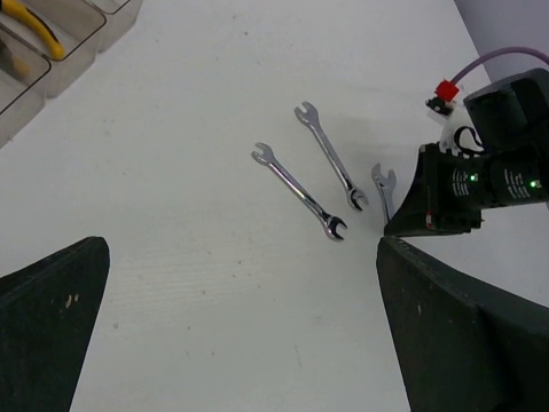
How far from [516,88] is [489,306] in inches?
14.15

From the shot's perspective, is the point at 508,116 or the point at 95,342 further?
the point at 508,116

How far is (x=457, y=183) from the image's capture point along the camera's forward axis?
46.6 centimetres

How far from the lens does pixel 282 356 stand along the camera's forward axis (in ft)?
1.441

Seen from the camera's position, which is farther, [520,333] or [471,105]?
[471,105]

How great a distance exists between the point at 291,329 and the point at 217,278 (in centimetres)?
9.2

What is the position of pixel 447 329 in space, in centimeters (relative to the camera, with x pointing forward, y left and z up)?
(9.6, -3.6, -2.6)

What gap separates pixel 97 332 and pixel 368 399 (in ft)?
0.923

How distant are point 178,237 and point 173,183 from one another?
5.6 centimetres

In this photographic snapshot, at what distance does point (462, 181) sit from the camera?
0.460 meters

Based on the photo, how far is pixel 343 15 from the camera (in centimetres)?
70.1

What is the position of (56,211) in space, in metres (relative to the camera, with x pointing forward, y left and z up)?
(0.383, 0.190, -0.004)

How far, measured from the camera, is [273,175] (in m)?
0.512

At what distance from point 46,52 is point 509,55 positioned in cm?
82.8

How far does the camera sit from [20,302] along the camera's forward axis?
0.308 ft

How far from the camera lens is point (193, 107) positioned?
0.492 m

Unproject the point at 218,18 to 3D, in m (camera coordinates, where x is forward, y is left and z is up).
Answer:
(0.563, 0.072, 0.239)

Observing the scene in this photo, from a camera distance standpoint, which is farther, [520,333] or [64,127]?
[64,127]

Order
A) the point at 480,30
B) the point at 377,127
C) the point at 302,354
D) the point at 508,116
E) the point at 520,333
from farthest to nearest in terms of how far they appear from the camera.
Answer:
the point at 480,30, the point at 377,127, the point at 302,354, the point at 508,116, the point at 520,333

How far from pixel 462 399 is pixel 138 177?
386 mm

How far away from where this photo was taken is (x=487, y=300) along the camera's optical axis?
0.090m

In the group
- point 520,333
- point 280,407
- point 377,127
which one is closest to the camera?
point 520,333

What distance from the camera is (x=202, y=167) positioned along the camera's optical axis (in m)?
0.469
